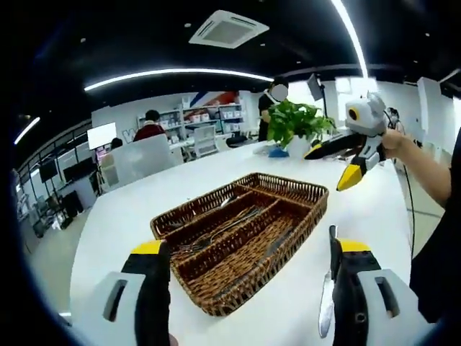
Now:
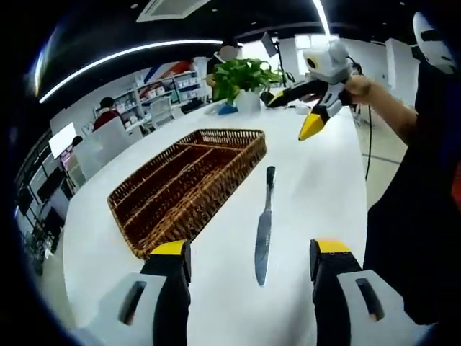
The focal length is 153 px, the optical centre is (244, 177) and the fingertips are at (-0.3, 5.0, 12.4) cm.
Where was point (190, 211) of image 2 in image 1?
[264, 268]
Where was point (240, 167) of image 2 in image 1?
[309, 225]
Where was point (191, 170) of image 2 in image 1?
[257, 220]
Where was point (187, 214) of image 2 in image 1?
[260, 270]
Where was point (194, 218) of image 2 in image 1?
[264, 273]
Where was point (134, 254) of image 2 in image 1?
[191, 299]
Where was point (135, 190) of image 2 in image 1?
[188, 226]
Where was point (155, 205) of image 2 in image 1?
[216, 250]
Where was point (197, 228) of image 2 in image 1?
[263, 281]
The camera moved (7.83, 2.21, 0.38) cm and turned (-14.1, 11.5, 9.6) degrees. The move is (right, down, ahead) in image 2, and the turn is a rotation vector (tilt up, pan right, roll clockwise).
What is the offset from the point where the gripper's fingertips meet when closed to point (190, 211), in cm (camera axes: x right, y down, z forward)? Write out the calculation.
In image 1: (264, 268)
Lens distortion: too large to triangulate
Depth ≈ 19.6 cm
Right of the camera ≈ -7.3 cm
Down from the camera ≈ 4.6 cm
Offset = (right, down, depth) - fingertips = (-7.3, 4.6, 19.6) - (-0.3, 5.0, 12.4) = (-7.0, -0.4, 7.2) cm
Between the fingers? no
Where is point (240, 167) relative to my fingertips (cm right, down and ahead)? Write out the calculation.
In image 1: (309, 225)
Lens distortion: too large to triangulate
Depth ≈ 28.5 cm
Right of the camera = (x - centre x) × depth / focal length = (240 - 244) × 28.5 / 153 = -0.7 cm
Down from the camera = (y - centre y) × depth / focal length = (167 - 177) × 28.5 / 153 = -1.9 cm
Offset = (right, down, depth) - fingertips = (-0.7, -1.9, 28.5) - (-0.3, 5.0, 12.4) = (-0.4, -6.9, 16.1) cm
Between the fingers? no
